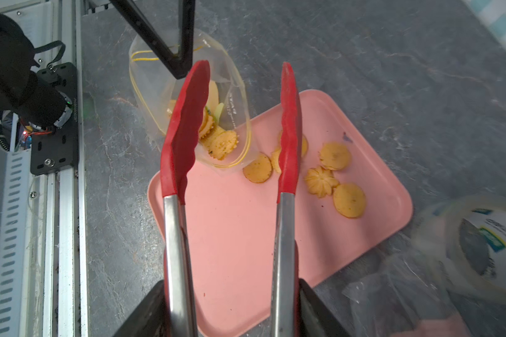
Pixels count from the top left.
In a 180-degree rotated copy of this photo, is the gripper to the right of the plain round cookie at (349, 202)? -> yes
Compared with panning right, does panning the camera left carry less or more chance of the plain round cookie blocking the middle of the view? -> less
